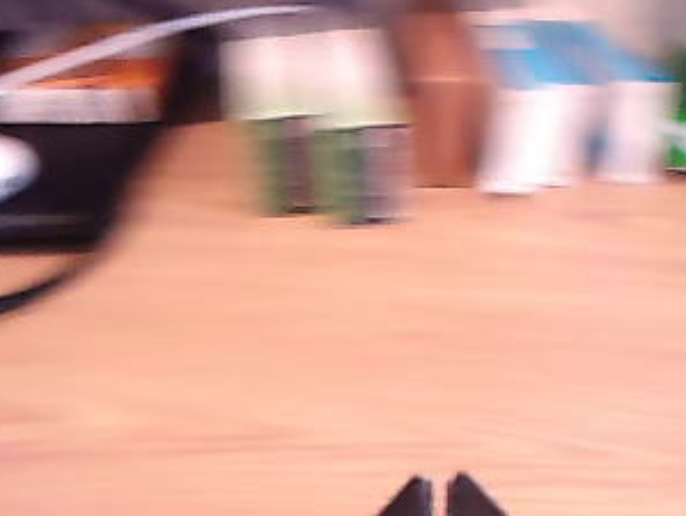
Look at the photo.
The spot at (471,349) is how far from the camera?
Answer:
about 375 millimetres
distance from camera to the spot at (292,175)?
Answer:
about 473 millimetres
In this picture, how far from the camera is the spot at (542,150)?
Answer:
about 480 millimetres
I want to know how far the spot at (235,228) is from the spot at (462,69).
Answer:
about 128 millimetres
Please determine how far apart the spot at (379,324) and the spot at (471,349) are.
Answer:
about 39 millimetres
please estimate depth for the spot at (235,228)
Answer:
about 467 millimetres
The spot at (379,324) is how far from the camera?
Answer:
about 394 millimetres
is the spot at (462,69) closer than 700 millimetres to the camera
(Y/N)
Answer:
Y
